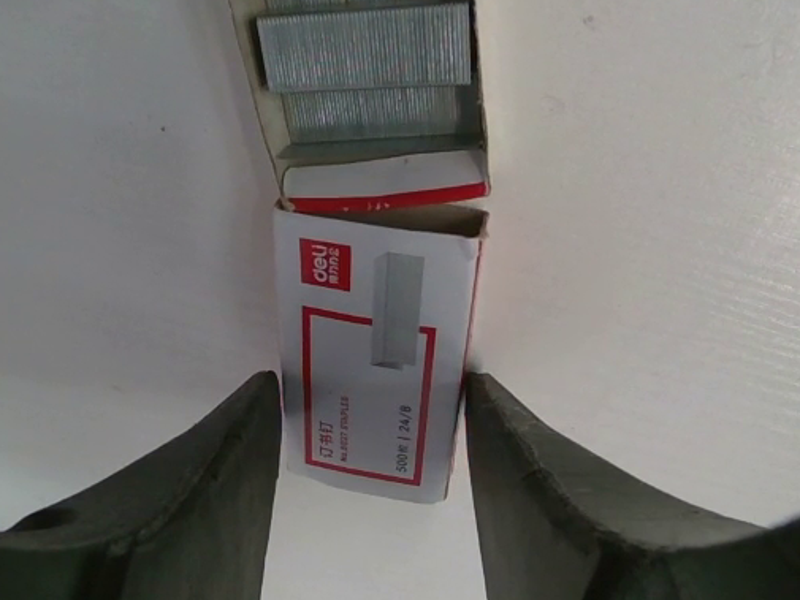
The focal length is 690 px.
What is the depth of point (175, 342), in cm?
16.2
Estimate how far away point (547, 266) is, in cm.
13.3
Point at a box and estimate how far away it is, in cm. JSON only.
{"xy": [377, 269], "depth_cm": 12.5}
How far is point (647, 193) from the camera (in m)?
0.121
